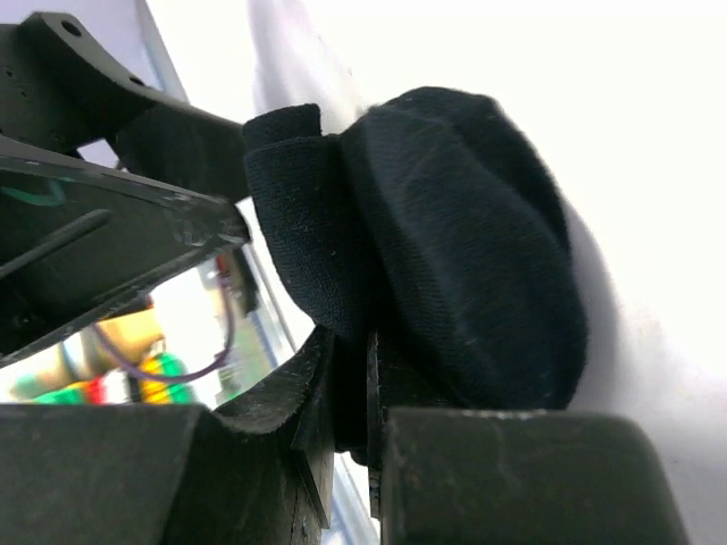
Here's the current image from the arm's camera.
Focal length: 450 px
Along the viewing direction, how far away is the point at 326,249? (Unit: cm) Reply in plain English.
Somewhere near 11.7 cm.
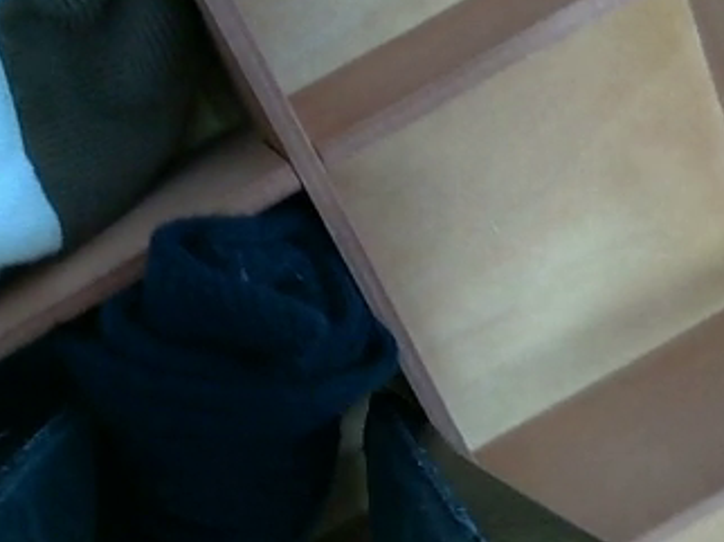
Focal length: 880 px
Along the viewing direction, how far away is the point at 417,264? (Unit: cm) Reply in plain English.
Somewhere near 17.2 cm.
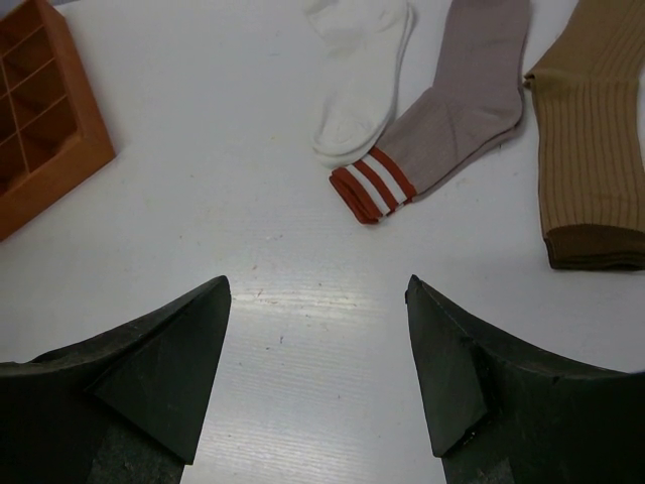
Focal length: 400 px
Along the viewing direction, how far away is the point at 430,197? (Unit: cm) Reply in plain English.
Somewhere near 37.0 cm.
